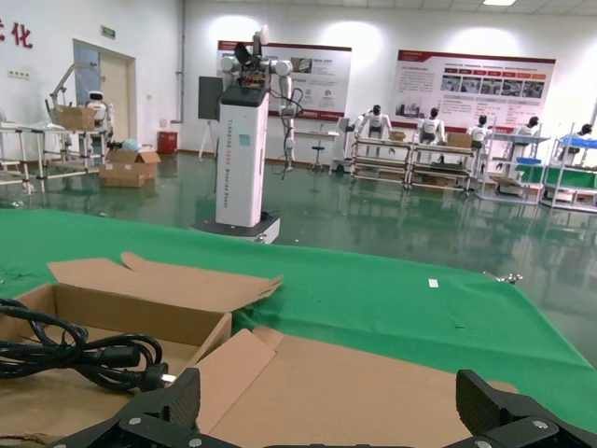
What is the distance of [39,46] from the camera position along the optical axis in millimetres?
4771

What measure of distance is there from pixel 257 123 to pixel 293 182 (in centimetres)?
314.4

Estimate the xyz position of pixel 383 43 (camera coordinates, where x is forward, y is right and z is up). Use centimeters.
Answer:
(600.6, 137.8, 302.3)

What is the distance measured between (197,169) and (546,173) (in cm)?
526.8

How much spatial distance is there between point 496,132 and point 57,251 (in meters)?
6.423

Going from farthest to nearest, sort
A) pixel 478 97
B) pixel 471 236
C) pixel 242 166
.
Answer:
1. pixel 478 97
2. pixel 471 236
3. pixel 242 166

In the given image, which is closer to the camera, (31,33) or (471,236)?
(471,236)

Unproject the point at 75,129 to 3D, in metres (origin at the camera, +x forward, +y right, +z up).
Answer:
(4.720, -2.940, 1.264)

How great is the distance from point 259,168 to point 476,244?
2250mm

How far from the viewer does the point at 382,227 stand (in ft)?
12.424

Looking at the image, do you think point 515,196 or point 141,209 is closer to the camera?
point 141,209

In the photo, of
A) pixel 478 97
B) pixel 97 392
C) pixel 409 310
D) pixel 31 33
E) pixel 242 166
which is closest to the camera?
pixel 97 392

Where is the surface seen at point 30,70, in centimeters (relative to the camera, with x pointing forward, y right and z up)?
(472.4, -353.3, 203.6)

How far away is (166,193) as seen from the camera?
4.576 meters

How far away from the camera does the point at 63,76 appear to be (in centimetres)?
509.7

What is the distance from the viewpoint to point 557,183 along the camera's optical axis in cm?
495.9

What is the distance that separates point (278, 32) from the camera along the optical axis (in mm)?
6282

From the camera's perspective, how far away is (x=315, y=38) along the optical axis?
20.227ft

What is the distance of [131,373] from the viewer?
0.366 meters

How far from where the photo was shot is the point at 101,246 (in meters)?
0.753

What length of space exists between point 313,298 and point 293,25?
261.46 inches

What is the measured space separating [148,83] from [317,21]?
10.297 ft

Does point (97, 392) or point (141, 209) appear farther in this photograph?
point (141, 209)
